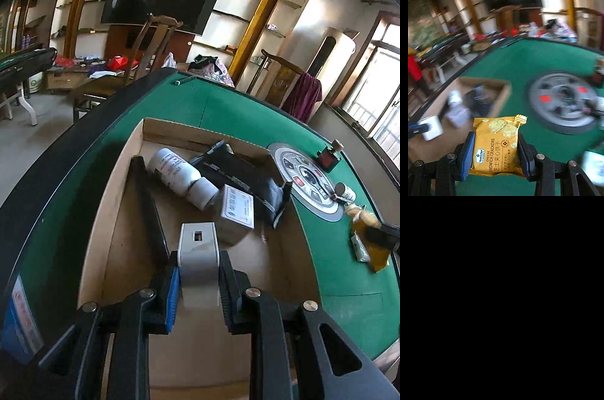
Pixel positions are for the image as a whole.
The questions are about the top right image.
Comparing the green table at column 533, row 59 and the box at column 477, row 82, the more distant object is the green table.
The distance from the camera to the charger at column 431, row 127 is 20.7 centimetres.
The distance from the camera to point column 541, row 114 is 24.6 centimetres.
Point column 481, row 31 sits 254.4 centimetres from the camera.
